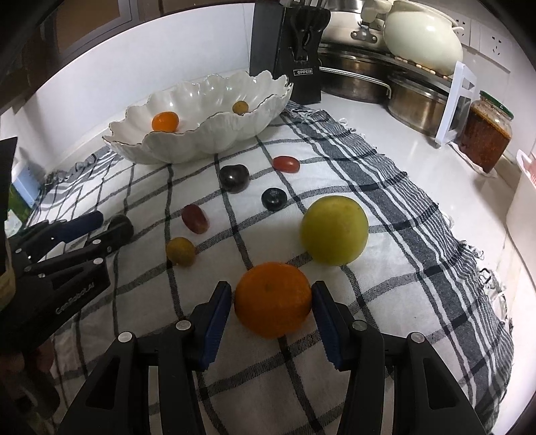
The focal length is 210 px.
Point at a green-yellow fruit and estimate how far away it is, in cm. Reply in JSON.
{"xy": [334, 231], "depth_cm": 12.1}
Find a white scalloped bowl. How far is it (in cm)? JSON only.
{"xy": [209, 128], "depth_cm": 17.0}
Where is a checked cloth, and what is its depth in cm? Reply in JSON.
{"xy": [414, 278], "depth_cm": 13.0}
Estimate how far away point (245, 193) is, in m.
0.195
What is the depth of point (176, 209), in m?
0.189
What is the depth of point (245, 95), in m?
0.313
